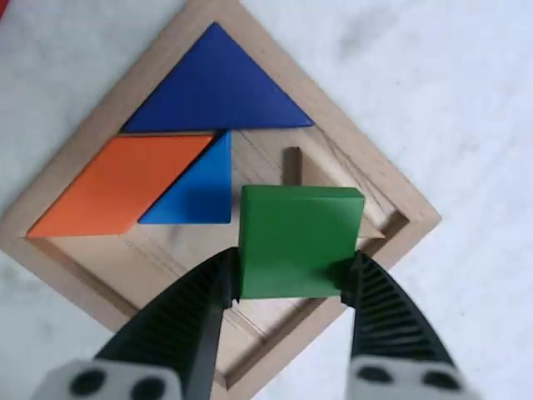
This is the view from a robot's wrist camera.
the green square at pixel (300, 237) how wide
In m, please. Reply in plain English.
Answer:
To grasp the green square at pixel (300, 237), the gripper must open about 0.038 m.
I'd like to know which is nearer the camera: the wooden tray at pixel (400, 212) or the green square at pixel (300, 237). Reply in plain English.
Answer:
The nearer to the camera, of the wooden tray at pixel (400, 212) and the green square at pixel (300, 237), is the green square.
